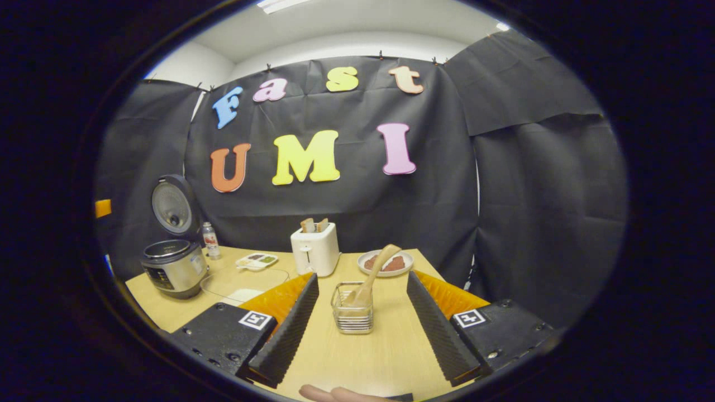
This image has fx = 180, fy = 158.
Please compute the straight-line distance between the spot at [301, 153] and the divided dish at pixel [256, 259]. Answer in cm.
63.2 centimetres.

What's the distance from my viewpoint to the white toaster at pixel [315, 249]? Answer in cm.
53.8 centimetres.

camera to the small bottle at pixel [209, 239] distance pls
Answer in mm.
576 millimetres.

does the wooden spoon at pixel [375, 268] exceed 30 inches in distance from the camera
No.

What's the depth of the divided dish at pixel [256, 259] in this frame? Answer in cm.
64.6 centimetres.

